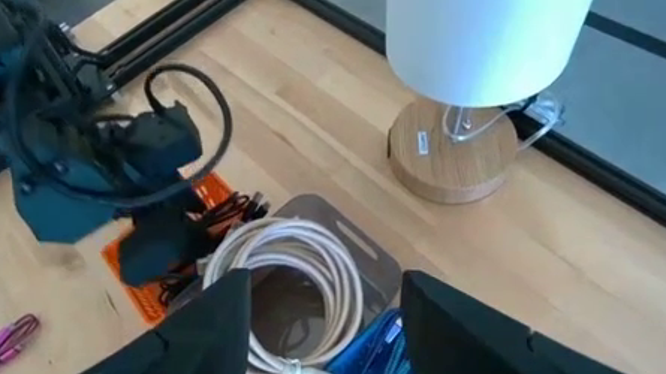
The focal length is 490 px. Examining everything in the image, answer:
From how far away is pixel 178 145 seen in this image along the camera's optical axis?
38.3 cm

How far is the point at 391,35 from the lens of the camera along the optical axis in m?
0.424

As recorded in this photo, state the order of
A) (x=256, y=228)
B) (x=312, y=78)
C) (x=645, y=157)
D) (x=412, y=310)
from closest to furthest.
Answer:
(x=412, y=310) → (x=256, y=228) → (x=312, y=78) → (x=645, y=157)

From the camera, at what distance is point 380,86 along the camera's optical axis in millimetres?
666

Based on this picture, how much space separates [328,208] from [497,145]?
0.211 meters

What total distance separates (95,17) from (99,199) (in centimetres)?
62.4

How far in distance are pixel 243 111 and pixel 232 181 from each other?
114 mm

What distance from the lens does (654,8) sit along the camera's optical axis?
189.0 cm

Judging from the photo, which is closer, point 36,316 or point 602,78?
point 36,316

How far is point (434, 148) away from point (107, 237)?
40.5 centimetres

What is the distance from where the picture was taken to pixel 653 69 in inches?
68.35

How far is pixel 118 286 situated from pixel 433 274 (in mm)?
353

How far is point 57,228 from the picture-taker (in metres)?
0.309

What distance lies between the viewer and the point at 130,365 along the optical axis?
0.198ft

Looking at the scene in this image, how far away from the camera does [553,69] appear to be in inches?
15.82

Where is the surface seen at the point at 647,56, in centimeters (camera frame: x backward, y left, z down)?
(-177.0, -105.9, -44.2)

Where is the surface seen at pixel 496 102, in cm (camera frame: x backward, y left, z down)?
(-41.1, -13.1, -6.8)

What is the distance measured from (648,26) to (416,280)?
2.135 m

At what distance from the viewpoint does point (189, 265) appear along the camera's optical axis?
48.6cm

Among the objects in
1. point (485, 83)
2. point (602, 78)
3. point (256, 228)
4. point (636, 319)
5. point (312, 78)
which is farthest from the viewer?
point (602, 78)

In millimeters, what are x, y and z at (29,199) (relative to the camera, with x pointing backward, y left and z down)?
(-291, 193, 8)

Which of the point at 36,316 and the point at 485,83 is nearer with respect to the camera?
the point at 485,83

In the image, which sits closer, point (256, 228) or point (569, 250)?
point (256, 228)
